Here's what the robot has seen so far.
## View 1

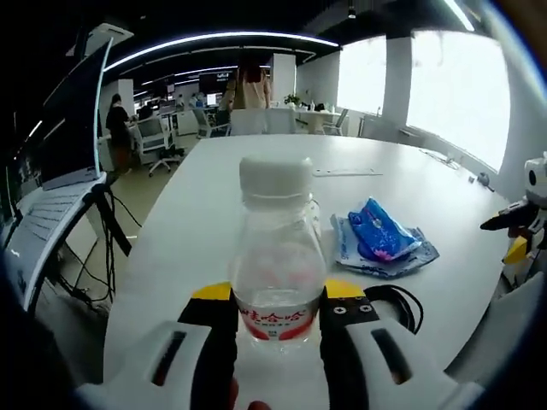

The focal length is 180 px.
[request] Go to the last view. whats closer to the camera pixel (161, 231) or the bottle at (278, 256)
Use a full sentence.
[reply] Of the two, pixel (161, 231) and the bottle at (278, 256), the one nearest the camera is the bottle at (278, 256).
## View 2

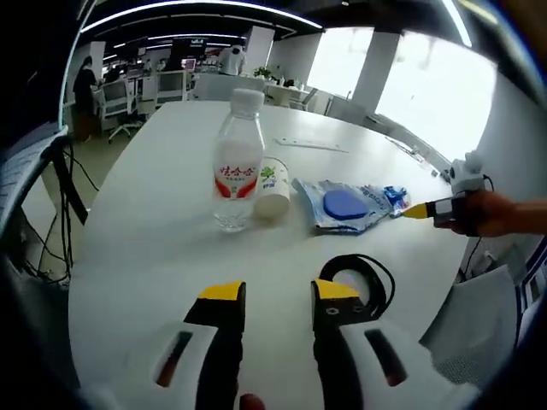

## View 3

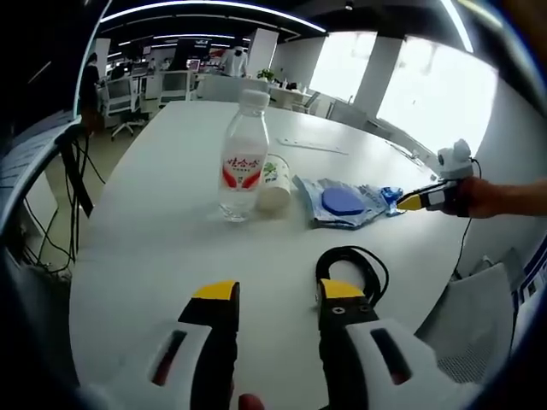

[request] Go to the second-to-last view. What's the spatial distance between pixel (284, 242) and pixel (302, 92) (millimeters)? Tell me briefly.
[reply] The Euclidean distance from pixel (284, 242) to pixel (302, 92) measures 3710 mm.
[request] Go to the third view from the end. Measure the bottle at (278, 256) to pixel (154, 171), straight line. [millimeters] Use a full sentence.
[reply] Taking depth into account, the bottle at (278, 256) and pixel (154, 171) are 3241 mm apart.
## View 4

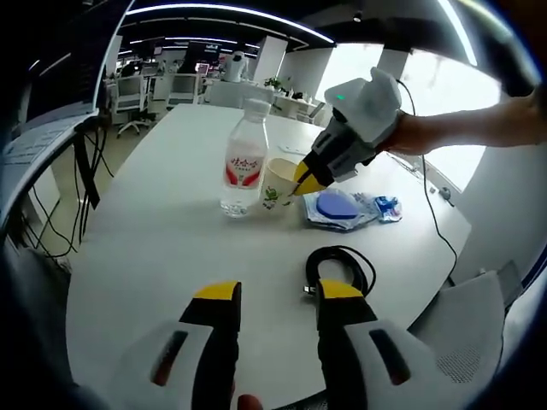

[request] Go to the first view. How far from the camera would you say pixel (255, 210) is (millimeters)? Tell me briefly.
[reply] Looking through the camera, pixel (255, 210) is about 71 mm away.
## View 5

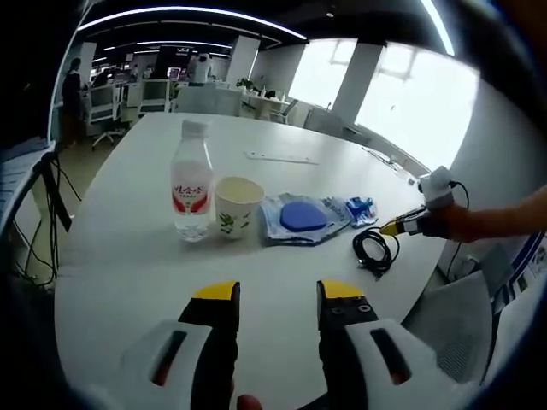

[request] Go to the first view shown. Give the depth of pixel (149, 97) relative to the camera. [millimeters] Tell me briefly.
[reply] From the lens, pixel (149, 97) is about 2600 mm away.
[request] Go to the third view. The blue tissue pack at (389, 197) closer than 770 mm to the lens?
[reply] Yep.
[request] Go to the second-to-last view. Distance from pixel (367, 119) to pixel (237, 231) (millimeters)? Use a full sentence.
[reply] The direct distance between pixel (237, 231) and pixel (367, 119) works out to 224 mm.
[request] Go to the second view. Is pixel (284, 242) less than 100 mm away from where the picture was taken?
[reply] Nope.
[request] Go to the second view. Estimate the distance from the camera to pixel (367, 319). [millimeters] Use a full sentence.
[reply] The estimated depth of pixel (367, 319) from the camera is 64 mm.
